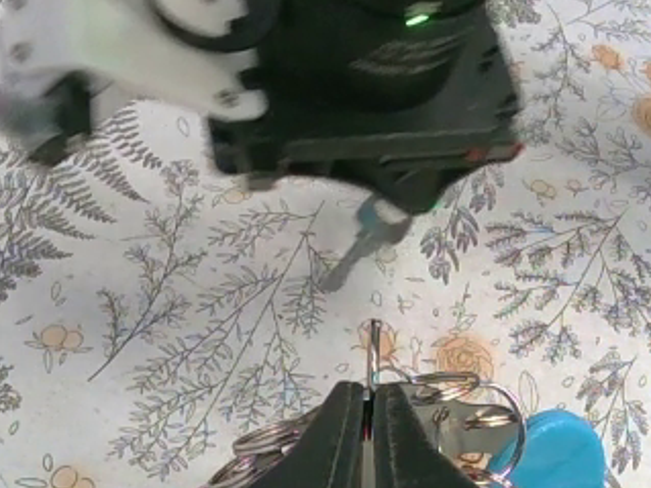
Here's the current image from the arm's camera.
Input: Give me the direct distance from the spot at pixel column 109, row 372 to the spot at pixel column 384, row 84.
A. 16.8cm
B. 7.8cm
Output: A
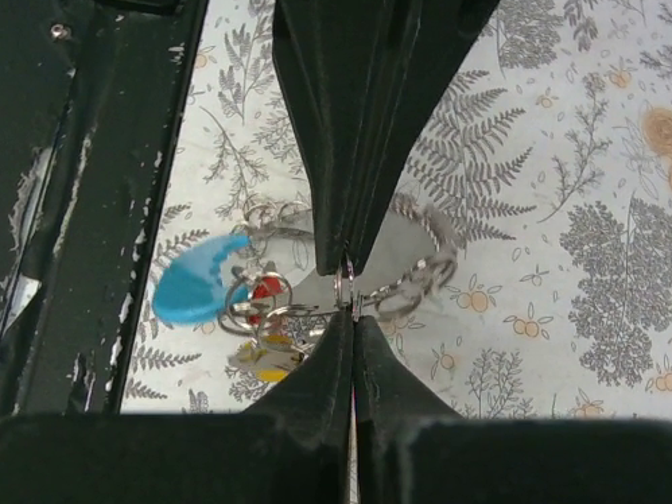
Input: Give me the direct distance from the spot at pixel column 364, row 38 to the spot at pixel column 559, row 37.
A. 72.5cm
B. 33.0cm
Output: B
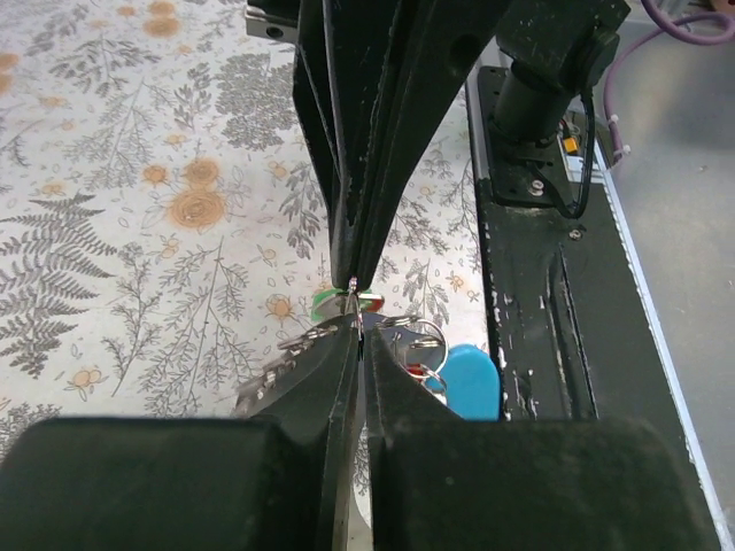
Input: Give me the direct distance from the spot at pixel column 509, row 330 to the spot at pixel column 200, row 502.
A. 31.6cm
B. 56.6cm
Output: A
